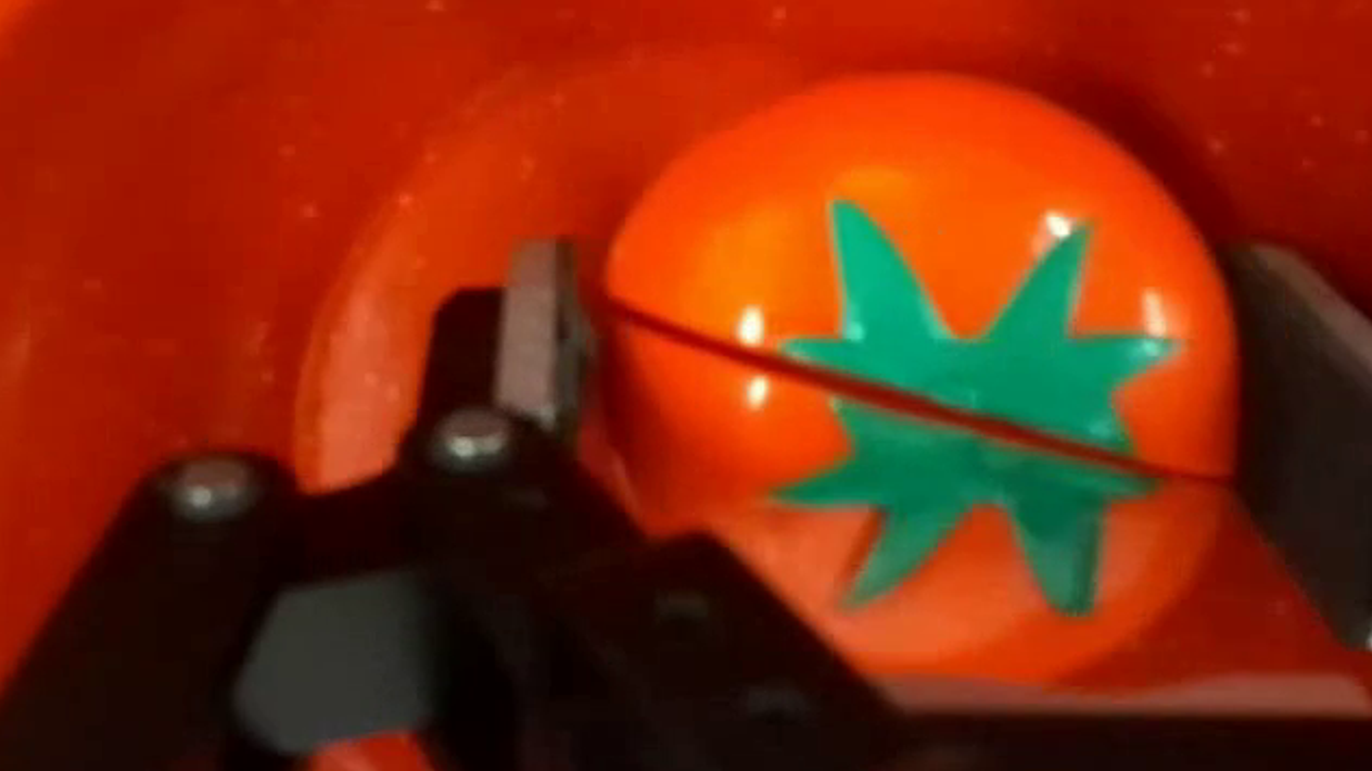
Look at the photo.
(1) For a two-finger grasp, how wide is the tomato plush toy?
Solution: approx. 5.4 centimetres
